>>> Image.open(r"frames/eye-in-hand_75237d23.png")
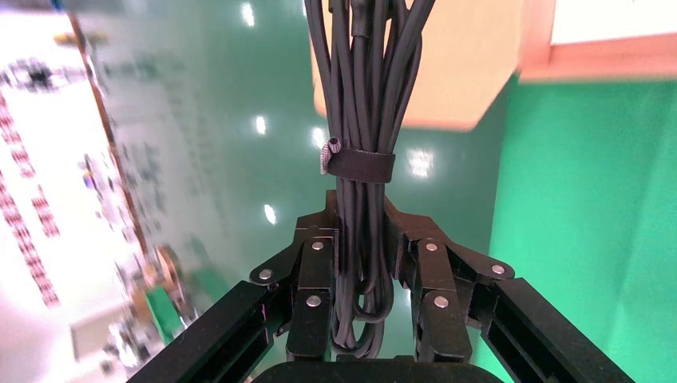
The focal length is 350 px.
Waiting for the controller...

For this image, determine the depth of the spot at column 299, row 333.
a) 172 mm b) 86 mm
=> b
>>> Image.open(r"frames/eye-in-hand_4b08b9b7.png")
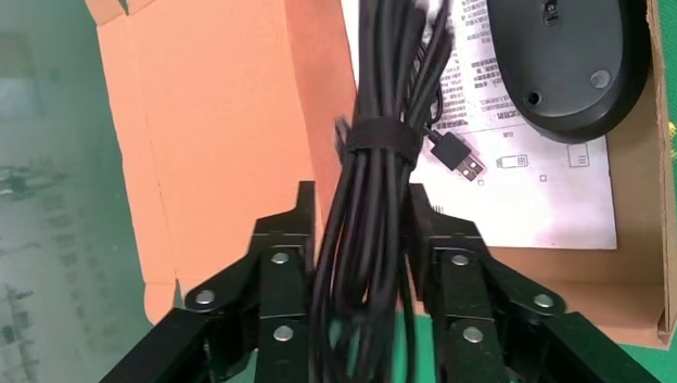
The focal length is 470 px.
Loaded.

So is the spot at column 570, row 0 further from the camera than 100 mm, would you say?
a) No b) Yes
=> b
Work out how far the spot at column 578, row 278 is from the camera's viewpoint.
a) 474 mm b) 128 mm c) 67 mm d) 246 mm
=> d
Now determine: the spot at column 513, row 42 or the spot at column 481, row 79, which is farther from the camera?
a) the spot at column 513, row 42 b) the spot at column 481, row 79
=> b
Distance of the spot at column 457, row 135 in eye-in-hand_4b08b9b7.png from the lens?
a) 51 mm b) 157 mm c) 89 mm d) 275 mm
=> d
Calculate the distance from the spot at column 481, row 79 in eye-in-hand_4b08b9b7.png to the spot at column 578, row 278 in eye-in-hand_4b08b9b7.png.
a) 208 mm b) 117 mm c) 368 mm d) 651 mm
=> b
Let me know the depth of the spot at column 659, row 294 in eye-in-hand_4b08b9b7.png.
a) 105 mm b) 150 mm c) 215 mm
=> c
